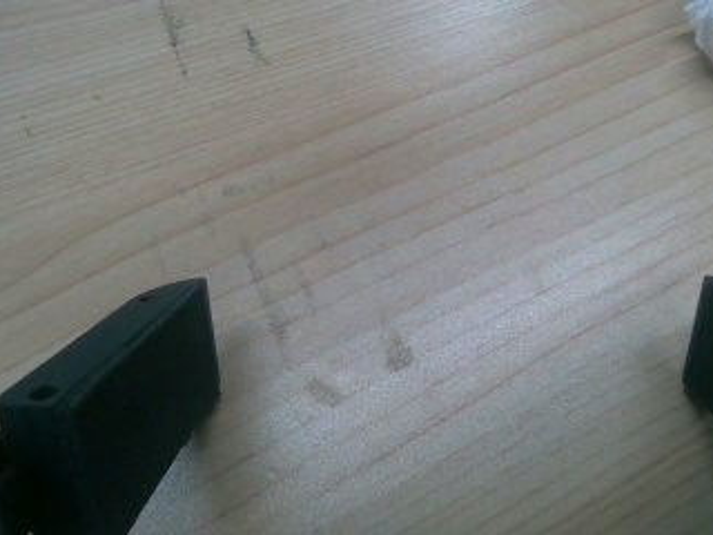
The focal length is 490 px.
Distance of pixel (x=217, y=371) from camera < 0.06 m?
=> No.
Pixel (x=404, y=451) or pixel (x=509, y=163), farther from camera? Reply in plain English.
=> Pixel (x=509, y=163) is further away.
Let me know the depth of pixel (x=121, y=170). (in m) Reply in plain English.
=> Approximately 0.129 m.
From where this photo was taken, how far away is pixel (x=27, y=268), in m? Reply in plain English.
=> I'd estimate 0.120 m.
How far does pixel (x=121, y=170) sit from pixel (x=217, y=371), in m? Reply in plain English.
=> approx 0.063 m
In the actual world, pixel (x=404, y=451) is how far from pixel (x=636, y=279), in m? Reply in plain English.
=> Estimated: 0.065 m.
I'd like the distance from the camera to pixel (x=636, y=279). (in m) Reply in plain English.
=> I'd estimate 0.105 m.
